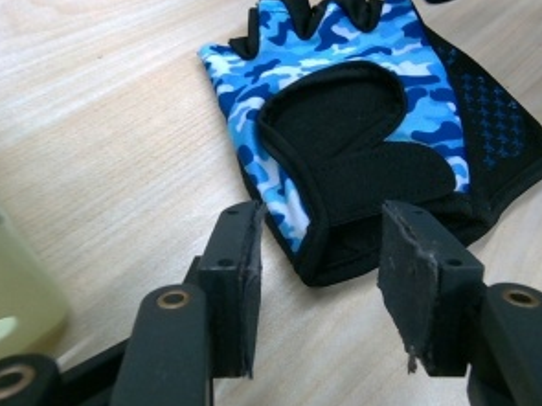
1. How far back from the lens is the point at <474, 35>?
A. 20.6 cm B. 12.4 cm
A
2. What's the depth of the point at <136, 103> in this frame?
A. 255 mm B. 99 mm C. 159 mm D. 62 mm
C
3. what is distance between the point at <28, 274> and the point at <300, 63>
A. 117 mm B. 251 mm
A
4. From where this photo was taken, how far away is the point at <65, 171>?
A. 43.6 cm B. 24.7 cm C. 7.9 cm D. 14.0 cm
D
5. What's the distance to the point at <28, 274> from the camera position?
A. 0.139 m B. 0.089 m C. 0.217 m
B
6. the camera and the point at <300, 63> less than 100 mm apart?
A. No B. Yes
A
